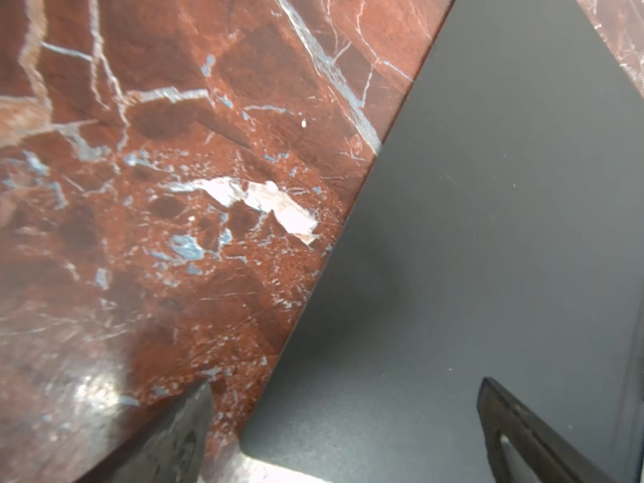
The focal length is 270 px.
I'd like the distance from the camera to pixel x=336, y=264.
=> around 116 millimetres
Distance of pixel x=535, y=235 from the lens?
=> around 152 millimetres
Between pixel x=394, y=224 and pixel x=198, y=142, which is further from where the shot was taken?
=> pixel x=394, y=224
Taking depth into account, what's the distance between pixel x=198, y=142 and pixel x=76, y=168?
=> around 37 millimetres
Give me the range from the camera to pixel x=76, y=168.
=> around 93 millimetres
